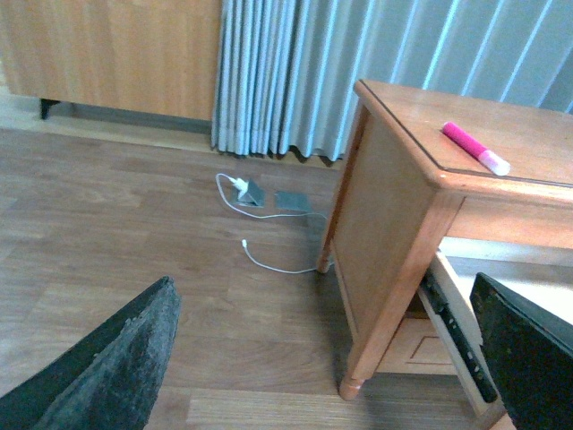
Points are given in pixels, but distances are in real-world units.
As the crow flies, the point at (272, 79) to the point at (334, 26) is 0.30 metres.
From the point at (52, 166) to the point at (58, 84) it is 0.44 metres.
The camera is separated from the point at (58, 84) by 1.46 metres.
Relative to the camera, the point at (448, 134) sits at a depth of 0.48 metres.
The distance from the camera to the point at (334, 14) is 1.29 metres.
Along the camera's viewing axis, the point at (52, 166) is 1.24 metres out.
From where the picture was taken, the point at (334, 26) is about 1.32 metres away.
